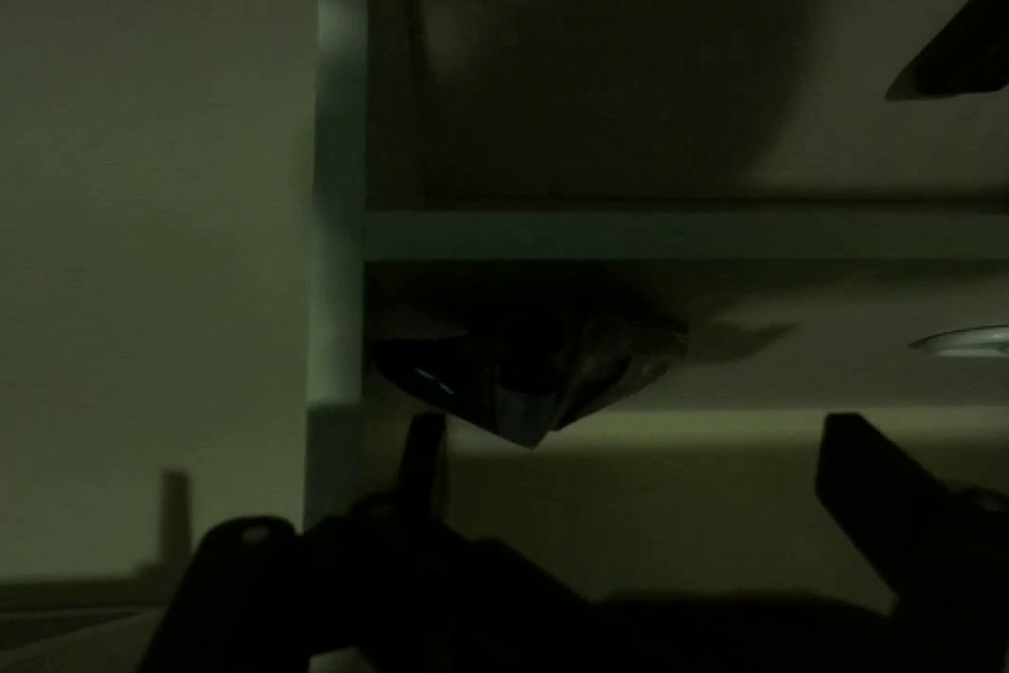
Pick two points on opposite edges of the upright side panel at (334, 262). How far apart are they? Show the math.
Actual size ≈ 1.3 cm
Endpoints: (310, 262), (363, 263)
Apparent size = sqrt((363 - 310)^2 + (263 - 262)^2) = 53 px
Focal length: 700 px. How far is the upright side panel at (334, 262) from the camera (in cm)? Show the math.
Depth = focal length * actual size / apparent size = 700 * 1.3 / 53 = 17.2 cm
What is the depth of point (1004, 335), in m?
0.27
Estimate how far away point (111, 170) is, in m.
0.57
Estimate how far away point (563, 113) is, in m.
0.46
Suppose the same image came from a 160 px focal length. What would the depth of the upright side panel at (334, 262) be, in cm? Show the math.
Depth = focal length * actual size / apparent size = 160 * 1.3 / 53 = 3.9 cm
